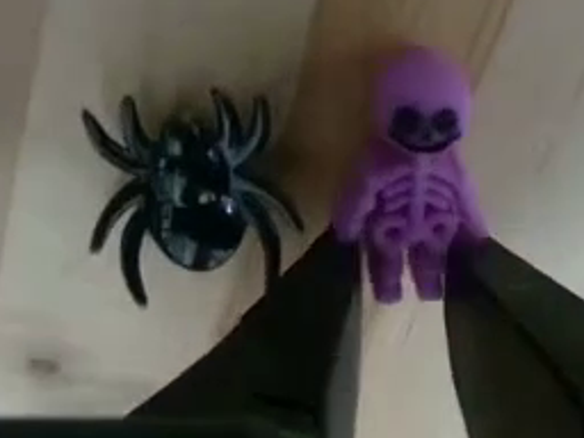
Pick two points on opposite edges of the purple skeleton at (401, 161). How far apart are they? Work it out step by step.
Actual span: about 3.4 cm
Endpoints: (389, 60), (418, 295)
Apparent span = sqrt((418 - 389)^2 + (295 - 60)^2) = 237 px
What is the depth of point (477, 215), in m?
0.10
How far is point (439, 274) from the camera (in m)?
0.10
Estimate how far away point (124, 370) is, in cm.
11.5
